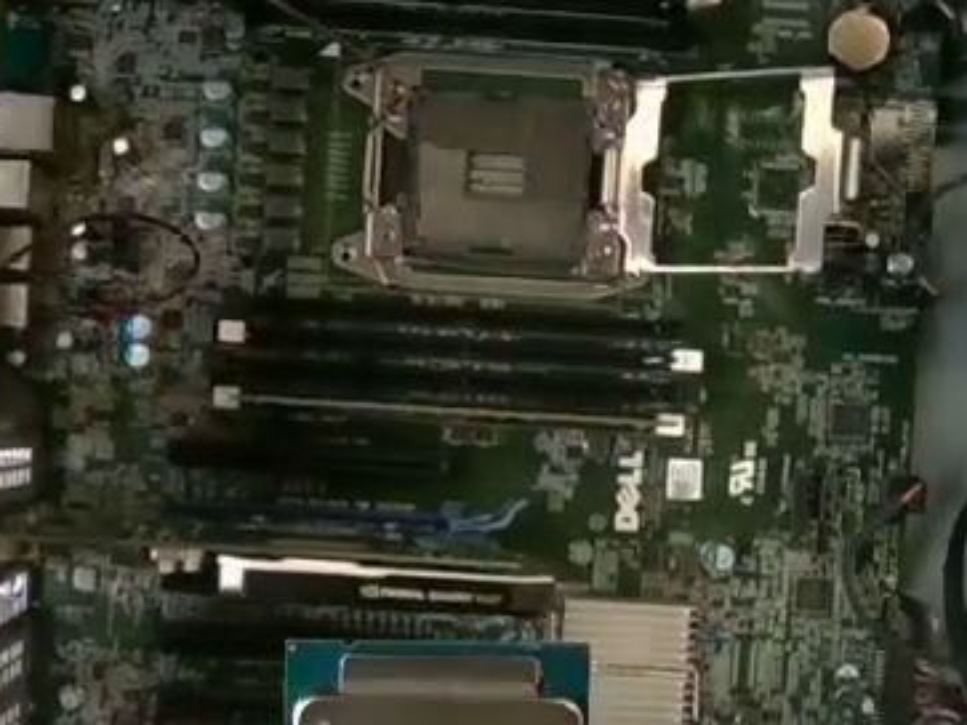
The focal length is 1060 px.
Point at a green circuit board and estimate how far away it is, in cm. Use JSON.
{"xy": [661, 441], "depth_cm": 34.6}
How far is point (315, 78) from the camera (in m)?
0.339
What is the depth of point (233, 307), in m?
0.337
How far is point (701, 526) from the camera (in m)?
0.347
